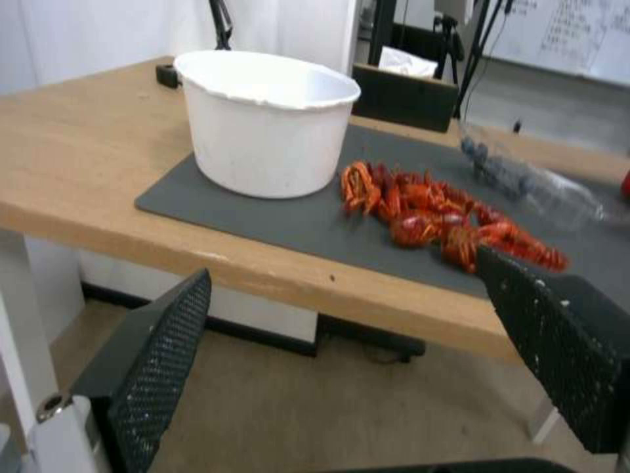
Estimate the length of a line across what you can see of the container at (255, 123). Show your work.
Real size: about 18.1 cm
Endpoints: (188, 110), (342, 141)
Size in the image = sqrt((342 - 188)^2 + (141 - 110)^2) = 157 px
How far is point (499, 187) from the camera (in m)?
0.493
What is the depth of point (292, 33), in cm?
79.8
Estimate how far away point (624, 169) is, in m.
0.706
